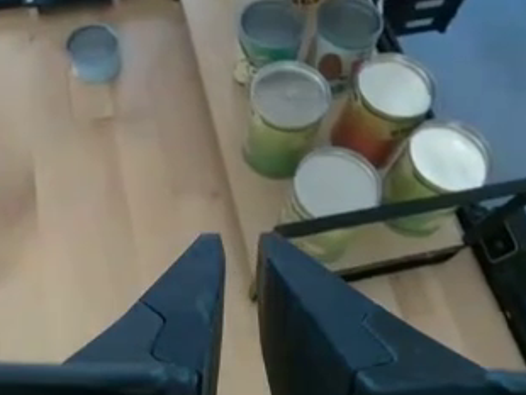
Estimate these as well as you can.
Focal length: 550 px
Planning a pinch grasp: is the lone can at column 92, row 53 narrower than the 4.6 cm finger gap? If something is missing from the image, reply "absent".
no

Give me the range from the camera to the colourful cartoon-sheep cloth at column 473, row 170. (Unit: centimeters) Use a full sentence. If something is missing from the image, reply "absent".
absent

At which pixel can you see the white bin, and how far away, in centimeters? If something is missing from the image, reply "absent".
absent

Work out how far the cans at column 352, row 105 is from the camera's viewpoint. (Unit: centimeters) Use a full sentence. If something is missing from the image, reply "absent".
Measured from the camera, the cans at column 352, row 105 is 49.1 cm away.

